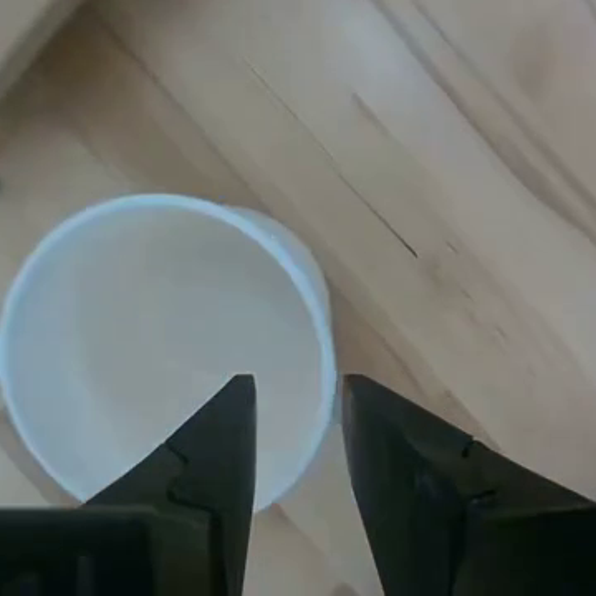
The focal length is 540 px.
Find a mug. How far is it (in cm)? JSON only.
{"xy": [221, 322], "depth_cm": 20.2}
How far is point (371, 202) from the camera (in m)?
0.208
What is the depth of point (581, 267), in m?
0.199
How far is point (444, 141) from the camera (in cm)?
20.0
